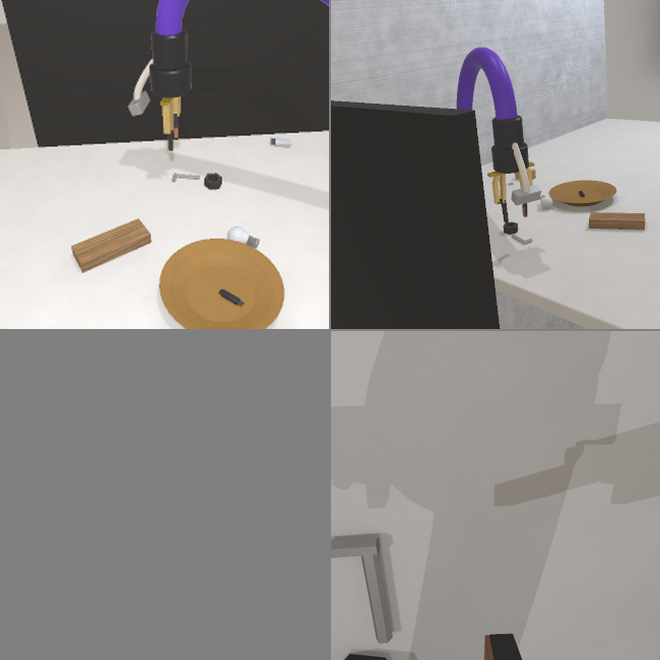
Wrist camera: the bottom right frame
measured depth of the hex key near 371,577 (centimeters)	14
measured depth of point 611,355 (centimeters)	13
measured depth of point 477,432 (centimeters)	13
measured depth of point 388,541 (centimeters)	14
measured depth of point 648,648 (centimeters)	19
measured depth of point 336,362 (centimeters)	12
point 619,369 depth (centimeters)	13
